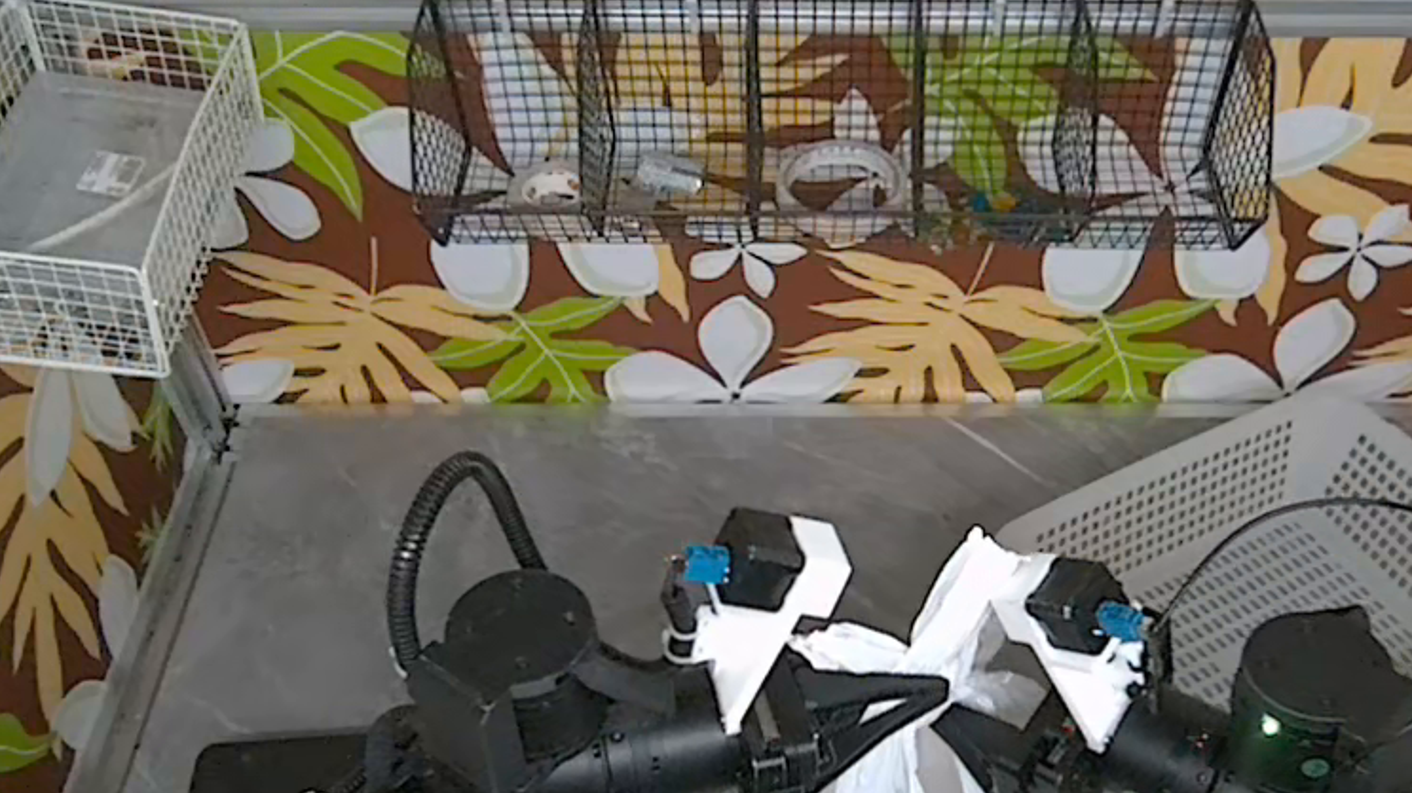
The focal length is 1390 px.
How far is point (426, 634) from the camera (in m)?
0.519
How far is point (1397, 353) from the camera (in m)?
1.239
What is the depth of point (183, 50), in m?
0.941
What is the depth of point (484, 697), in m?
0.505
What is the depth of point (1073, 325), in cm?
120.2
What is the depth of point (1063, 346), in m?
1.216
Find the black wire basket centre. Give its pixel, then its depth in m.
(665, 86), 1.009 m
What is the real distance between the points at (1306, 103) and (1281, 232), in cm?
11.9
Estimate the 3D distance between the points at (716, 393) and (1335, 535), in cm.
54.3
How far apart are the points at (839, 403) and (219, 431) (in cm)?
56.0
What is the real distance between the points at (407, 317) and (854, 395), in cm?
39.8
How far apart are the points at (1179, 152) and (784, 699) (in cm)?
63.2
